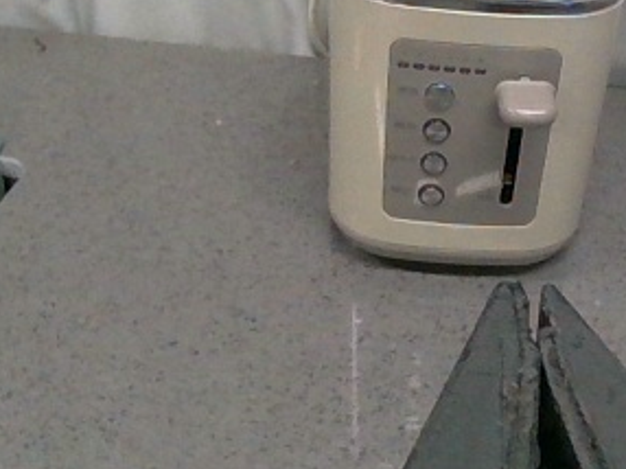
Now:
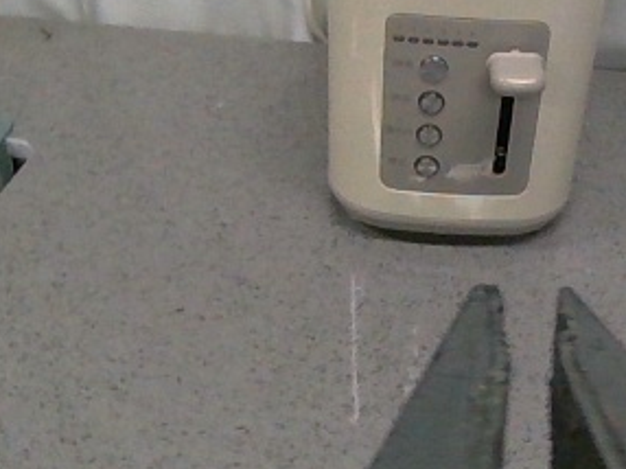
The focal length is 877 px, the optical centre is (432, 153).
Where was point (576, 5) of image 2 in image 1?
[589, 32]
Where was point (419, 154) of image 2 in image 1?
[423, 183]
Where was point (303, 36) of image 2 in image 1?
[304, 50]
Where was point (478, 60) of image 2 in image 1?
[486, 87]
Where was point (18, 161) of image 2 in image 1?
[9, 180]
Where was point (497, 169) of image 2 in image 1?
[505, 199]
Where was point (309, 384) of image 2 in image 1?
[306, 426]
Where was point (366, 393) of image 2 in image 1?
[366, 436]
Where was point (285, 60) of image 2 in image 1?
[286, 75]
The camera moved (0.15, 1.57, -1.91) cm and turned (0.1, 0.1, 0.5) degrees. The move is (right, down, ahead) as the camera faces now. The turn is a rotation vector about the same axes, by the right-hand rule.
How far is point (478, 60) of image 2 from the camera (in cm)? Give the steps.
Match in image 1: (486, 87)
Lens distortion: small
Corrected for the turn = (486, 87) rotated by (-0.1, -0.1, -0.5) degrees = (484, 88)
Parallax in y = 88 - 60 = 28 px
Pixels from centre = 88 - 153 = -65 px
Depth = (focal length * move down - pixels from centre * move ahead) / parallax = (877 * 1.57 - (-65) * (-1.91)) / 28 = (1376.89 - 124.15) / 28 = 1252.74 / 28 = 44.7 cm
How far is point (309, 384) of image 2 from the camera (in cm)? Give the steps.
Match in image 1: (306, 426)
Lens distortion: small
Corrected for the turn = (306, 426) rotated by (-0.1, -0.1, -0.5) degrees = (307, 429)
Parallax in y = 429 - 384 = 45 px
Pixels from centre = 429 - 153 = 276 px
Depth = (focal length * move down - pixels from centre * move ahead) / parallax = (877 * 1.57 - 276 * (-1.91)) / 45 = (1376.89 - (-527.16)) / 45 = 1904.05 / 45 = 42.3 cm
